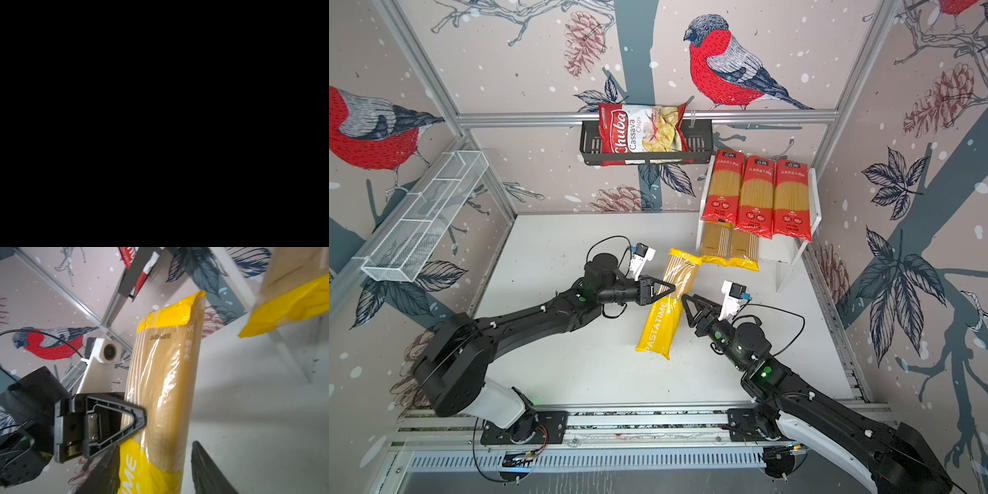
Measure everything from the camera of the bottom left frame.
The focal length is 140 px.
Depth to the packet at <164, 386>, please. Answer: ~0.113 m.
Estimate the distance from the camera to the spot at <275, 259>. Answer: ~0.179 m.
Who's closer to the camera, the spot at <68, 261> or the spot at <292, 317>? Answer: The spot at <292, 317>.
Which is at less depth: the spot at <262, 439> or the spot at <172, 344>? Answer: The spot at <172, 344>.
